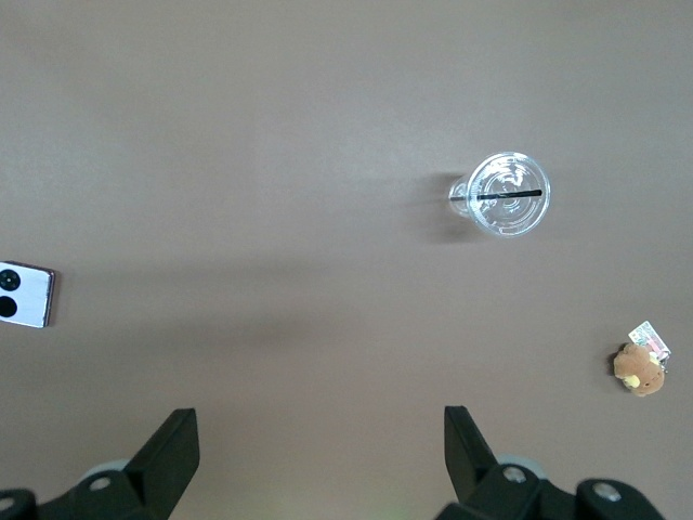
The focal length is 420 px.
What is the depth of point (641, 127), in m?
0.602
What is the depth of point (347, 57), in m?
0.578
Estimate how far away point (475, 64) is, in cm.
58.4
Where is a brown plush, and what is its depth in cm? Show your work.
Location: (641, 373)
Edge pixels: (620, 352), (658, 389)
Span in the image = sqrt((658 - 620)^2 + (389 - 352)^2) = 53 px
Actual span ≈ 7.5 cm
Depth = focal length * actual span / span in the image = 420 * 7.5 / 53 = 59.4 cm
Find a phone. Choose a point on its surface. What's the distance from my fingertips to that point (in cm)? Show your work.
Where the fingertips would meet: pixel (321, 414), depth ≈ 16.4 cm
Phone: pixel (25, 284), depth ≈ 59.3 cm
Forward = object depth - fingertip depth = 59.3 - 16.4 = 42.9 cm
Right of the fingertips ≈ -45.2 cm
Down from the fingertips ≈ -2.7 cm
Total distance = sqrt(forward^2 + right^2 + down^2) = sqrt(42.9^2 + (-45.2)^2 + (-2.7)^2) = 62.4 cm
